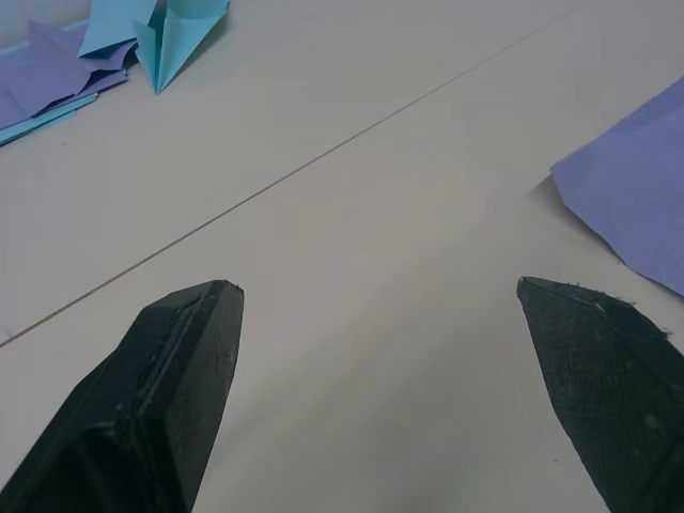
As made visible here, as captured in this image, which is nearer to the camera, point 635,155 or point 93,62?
point 635,155

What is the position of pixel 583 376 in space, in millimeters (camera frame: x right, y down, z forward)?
(43, 22, 75)

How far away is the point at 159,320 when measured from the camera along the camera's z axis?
68 millimetres

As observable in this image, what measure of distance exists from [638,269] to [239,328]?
0.216 metres

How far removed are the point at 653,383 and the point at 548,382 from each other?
3.2 cm

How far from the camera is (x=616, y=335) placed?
0.217 feet

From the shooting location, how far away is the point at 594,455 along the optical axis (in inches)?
2.85

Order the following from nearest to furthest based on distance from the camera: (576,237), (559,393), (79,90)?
(559,393)
(576,237)
(79,90)

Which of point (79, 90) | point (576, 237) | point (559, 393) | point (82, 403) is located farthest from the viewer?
point (79, 90)

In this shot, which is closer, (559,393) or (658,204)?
(559,393)

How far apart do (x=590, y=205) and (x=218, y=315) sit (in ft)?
0.781

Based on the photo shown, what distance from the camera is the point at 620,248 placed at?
0.228m

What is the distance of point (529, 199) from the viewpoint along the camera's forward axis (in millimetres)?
260

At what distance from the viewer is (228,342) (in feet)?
0.299

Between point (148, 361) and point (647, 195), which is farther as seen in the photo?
point (647, 195)

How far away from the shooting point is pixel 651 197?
0.799ft

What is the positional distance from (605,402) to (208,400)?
0.068 m

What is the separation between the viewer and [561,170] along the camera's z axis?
247mm

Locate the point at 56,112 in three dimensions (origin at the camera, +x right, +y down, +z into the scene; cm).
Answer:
(-25.7, -12.8, 37.3)

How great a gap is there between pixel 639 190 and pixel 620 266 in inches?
2.26

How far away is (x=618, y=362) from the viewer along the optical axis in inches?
2.59

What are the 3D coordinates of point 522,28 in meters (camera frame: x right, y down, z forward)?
(0.170, -0.214, 0.392)

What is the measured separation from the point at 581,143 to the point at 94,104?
0.423 m
